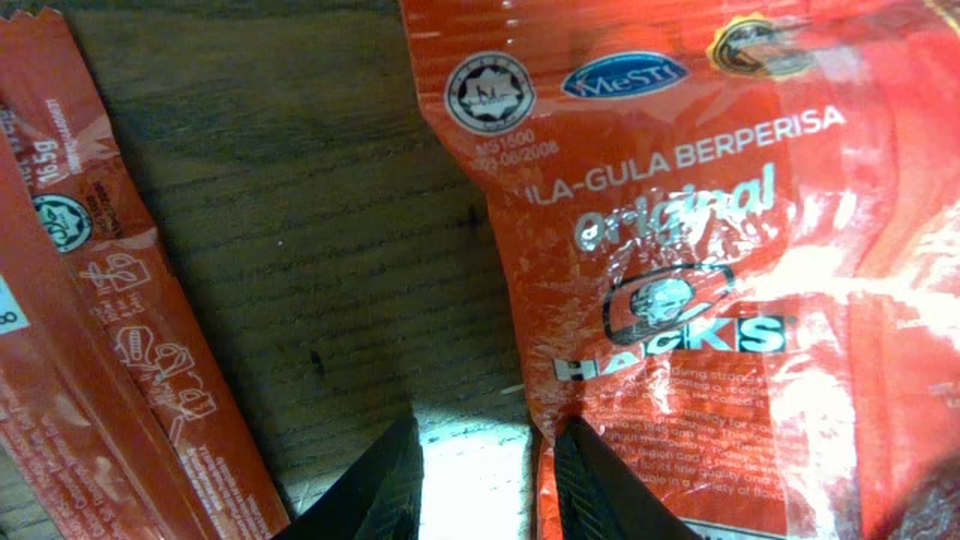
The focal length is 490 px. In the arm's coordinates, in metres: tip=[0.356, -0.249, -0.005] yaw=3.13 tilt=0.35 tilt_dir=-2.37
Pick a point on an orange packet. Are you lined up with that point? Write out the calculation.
Orange packet: at (87, 203)
Spot straight below the gripper: (474, 433)
Error right in the picture ≈ -0.059 m
Error up in the picture ≈ 0.048 m
Picture right, in the arm's axes = (cos(yaw), sin(yaw)) = (cos(3.13), sin(3.13)) = (-1.000, 0.012)
Picture up, in the arm's axes = (-sin(yaw), cos(yaw)) = (-0.012, -1.000)
Move = error right × picture right + error up × picture up = -0.059 × (-1.000, 0.012) + 0.048 × (-0.012, -1.000) = (0.058, -0.049) m
New position = tip + move = (0.356, -0.249) + (0.058, -0.049) = (0.414, -0.298) m
Distance to move = √(0.058² + (-0.049)²) = 0.076 m
Lined up (within 0.02 m)? 0.076 ≥ 0.02, so no
